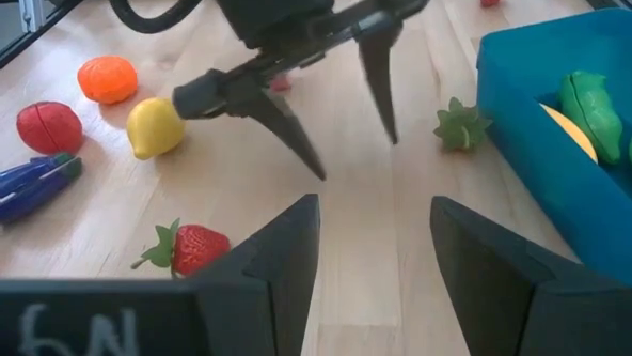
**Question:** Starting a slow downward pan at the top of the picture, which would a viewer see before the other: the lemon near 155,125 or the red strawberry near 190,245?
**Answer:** the lemon

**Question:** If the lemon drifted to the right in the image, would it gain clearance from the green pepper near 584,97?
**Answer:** no

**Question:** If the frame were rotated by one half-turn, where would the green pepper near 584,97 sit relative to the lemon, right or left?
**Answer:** left

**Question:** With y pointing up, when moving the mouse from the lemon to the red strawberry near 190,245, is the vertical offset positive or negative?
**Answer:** negative

